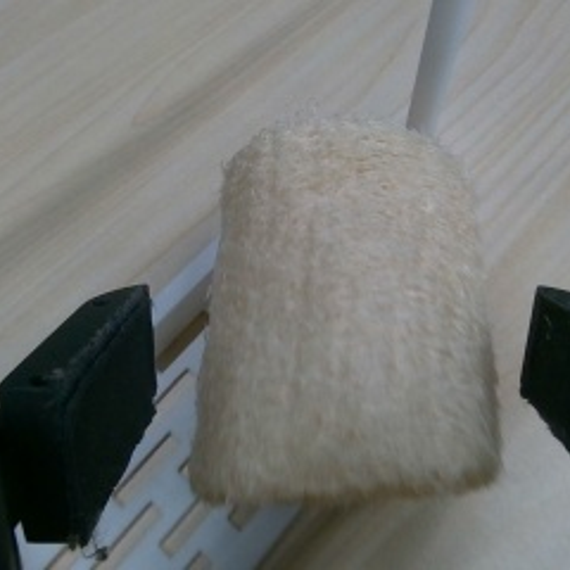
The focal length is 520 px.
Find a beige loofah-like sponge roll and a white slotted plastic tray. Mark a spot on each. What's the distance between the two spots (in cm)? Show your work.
Beige loofah-like sponge roll: at (347, 404), depth ≈ 8.3 cm
White slotted plastic tray: at (162, 530), depth ≈ 13.1 cm
Offset across the image ≈ 6.1 cm
Depth offset = 13.1 - 8.3 = 4.8 cm
Straight-line distance = sqrt(offset across the image^2 + depth offset^2) = sqrt(6.1^2 + 4.8^2) = 7.8 cm
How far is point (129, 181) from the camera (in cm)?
17.9
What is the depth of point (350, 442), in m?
0.082
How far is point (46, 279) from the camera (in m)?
0.164
